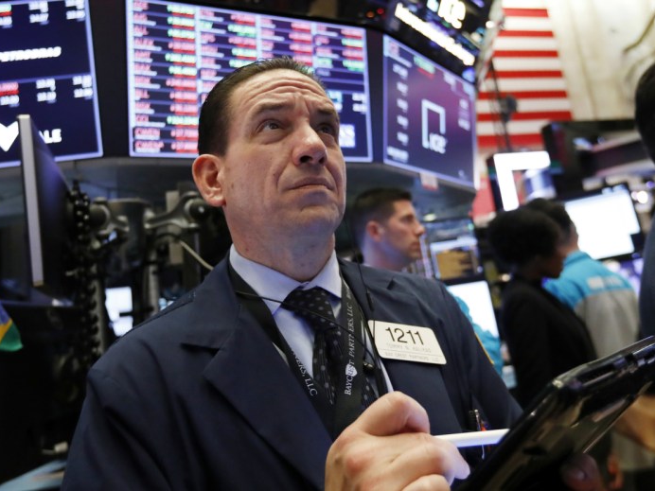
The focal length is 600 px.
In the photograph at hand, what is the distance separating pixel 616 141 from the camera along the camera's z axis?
4969mm

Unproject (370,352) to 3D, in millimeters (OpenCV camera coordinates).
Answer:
(86, 213, 1202)

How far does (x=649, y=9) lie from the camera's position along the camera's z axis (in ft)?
25.3

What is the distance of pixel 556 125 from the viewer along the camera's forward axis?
5121mm

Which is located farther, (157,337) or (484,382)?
(484,382)

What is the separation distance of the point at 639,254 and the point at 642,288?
284 centimetres

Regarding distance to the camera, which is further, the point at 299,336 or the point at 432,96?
the point at 432,96

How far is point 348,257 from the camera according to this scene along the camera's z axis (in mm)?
3376

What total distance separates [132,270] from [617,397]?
72.4 inches

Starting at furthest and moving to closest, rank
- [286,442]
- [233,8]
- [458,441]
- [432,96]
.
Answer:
[432,96] > [233,8] > [286,442] > [458,441]

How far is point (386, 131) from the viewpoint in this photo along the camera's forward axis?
2998 mm

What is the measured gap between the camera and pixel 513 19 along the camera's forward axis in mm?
7111

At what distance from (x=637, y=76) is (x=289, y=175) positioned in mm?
7998

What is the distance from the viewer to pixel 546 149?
16.8 ft

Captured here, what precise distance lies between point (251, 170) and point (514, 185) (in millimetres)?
3932

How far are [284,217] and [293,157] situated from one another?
0.43 ft

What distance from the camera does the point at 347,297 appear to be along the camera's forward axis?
131cm

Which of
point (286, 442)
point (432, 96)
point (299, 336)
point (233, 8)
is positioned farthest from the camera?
point (432, 96)

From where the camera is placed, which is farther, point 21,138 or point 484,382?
point 21,138

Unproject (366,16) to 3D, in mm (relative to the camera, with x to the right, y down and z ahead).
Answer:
(190, -1111, 2925)

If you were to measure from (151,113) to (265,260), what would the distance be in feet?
4.49

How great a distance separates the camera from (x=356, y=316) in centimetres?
127

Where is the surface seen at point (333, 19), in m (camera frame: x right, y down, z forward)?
(0.03, -1.07, 2.86)
